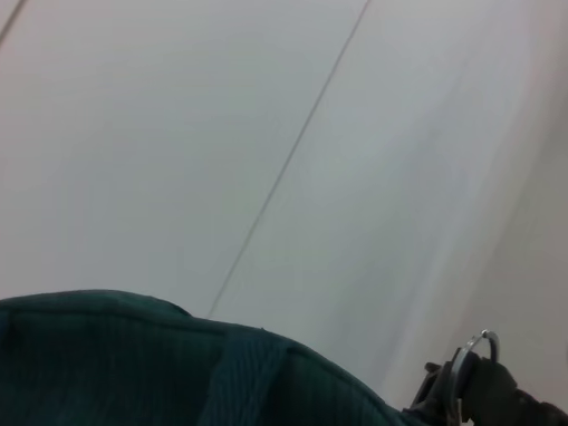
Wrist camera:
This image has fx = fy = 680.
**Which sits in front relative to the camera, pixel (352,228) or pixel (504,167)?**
pixel (352,228)

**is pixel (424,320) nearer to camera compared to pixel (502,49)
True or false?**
false

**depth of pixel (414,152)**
96.4 centimeters

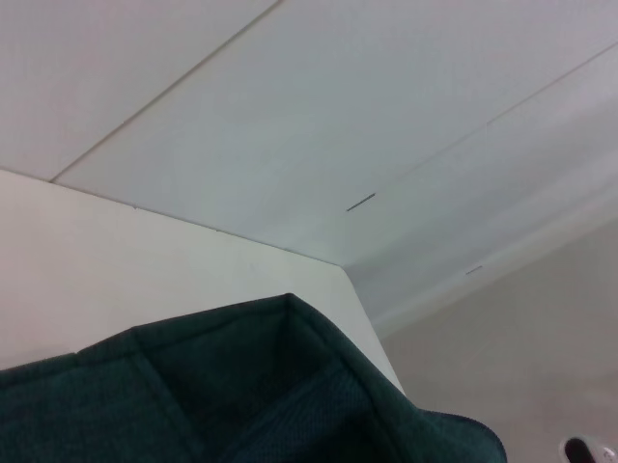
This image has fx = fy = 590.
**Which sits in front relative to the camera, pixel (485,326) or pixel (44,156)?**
pixel (44,156)

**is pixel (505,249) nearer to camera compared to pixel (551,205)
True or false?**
false

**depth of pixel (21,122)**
39.4 centimeters

